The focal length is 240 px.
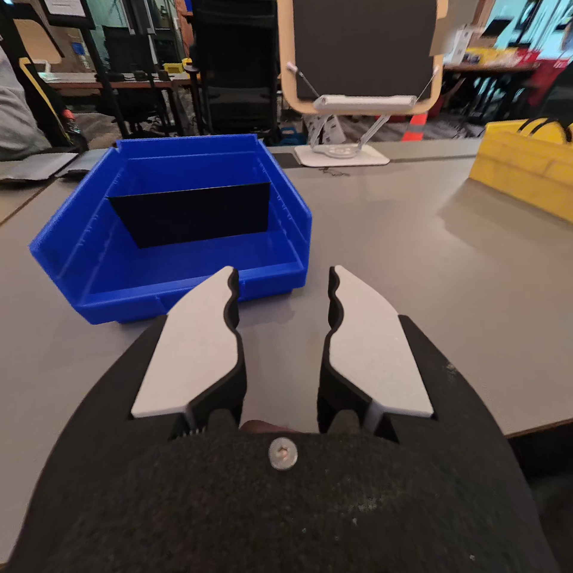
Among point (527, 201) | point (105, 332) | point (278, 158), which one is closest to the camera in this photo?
point (105, 332)

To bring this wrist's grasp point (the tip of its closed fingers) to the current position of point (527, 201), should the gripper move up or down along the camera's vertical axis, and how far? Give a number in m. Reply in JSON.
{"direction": "up", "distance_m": 0.148}

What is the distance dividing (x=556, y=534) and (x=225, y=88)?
205.9 centimetres

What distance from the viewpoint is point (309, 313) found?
26.2 centimetres

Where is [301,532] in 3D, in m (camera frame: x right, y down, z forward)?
(0.003, 0.040, 0.039)

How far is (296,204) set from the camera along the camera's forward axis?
0.783 feet

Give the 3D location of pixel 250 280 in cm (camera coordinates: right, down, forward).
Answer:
(-3.4, -0.6, 22.8)

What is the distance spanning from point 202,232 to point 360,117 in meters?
5.017

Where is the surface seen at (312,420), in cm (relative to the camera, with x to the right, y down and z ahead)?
(2.0, 10.5, 18.7)

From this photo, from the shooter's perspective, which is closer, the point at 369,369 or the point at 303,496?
the point at 303,496

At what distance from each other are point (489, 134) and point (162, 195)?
612mm

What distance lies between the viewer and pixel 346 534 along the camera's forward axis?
1.54 inches

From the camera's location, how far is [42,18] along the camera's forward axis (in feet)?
11.262

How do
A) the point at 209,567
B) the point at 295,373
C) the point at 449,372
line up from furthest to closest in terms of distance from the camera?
1. the point at 295,373
2. the point at 449,372
3. the point at 209,567

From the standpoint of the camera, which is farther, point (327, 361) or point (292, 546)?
point (327, 361)

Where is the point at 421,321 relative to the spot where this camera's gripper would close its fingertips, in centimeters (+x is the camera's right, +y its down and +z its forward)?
(14.5, 4.7, 11.3)

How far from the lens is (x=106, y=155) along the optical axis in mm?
314

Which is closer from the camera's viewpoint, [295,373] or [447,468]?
[447,468]

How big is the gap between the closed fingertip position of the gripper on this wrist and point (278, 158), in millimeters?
574

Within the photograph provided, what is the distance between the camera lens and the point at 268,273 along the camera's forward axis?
0.232 meters

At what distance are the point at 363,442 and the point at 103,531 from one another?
48mm

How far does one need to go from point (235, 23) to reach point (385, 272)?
1.700m

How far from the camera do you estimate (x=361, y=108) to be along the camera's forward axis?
49.3 centimetres

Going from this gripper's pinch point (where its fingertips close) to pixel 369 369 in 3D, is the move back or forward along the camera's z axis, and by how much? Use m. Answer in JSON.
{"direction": "back", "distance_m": 0.072}

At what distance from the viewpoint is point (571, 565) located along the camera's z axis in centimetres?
18.3

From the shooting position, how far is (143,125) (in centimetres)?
308.9

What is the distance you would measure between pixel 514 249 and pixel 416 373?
41.8 centimetres
